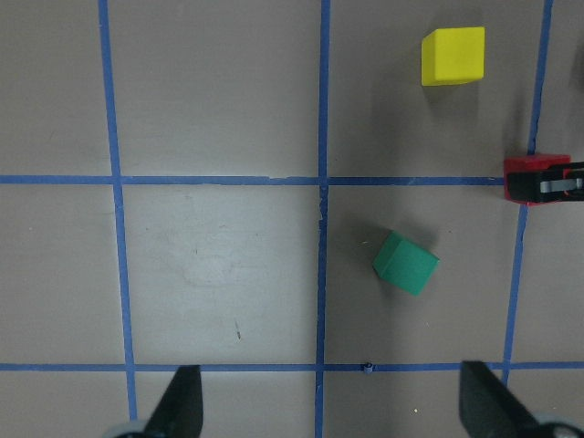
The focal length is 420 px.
The fingertips will meet the yellow cube at (453, 52) after a gripper-frame move of 0.143 meters to the right, 0.194 meters up and 0.285 meters forward.
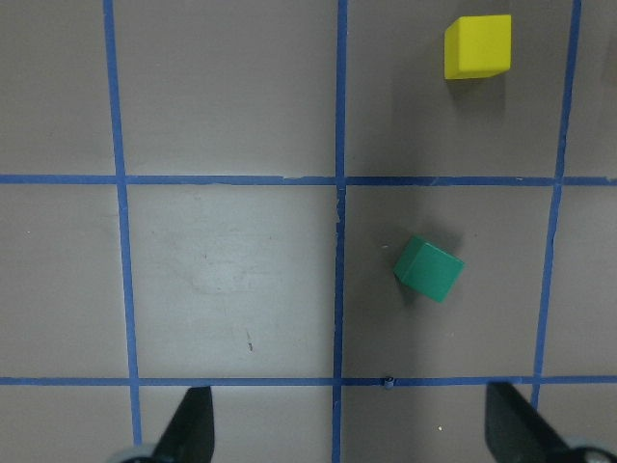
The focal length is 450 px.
The fingertips will meet the yellow cube at (476, 40) after a gripper-frame move of 0.141 meters to the right, 0.207 meters up and 0.285 meters forward.
